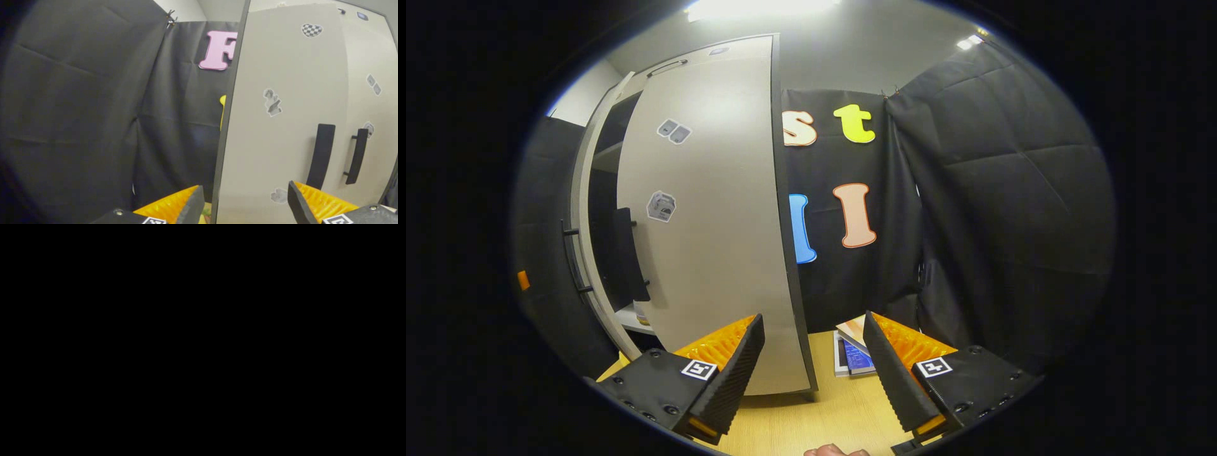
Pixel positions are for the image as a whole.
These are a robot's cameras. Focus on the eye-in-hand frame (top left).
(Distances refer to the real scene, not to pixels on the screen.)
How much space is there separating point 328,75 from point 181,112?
0.868 metres

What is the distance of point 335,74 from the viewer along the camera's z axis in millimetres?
245

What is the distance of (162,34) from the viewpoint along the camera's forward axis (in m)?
1.162

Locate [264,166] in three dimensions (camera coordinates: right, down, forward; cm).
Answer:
(13.7, 13.9, 32.3)

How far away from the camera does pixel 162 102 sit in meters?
1.067

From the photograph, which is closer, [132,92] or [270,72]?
[270,72]

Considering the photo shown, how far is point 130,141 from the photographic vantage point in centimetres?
98.8

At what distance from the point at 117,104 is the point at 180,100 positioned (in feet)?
1.310

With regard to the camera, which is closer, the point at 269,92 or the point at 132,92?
the point at 269,92

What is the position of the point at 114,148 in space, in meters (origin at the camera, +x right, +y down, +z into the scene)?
(-0.514, 0.244, 0.869)

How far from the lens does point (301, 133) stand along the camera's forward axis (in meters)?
0.283

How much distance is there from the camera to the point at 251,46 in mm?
365

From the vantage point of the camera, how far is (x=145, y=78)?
1093mm

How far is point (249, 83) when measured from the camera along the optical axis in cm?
35.9

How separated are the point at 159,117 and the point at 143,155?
0.308 metres

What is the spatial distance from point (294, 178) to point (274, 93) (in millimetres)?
218

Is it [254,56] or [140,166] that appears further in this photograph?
[140,166]
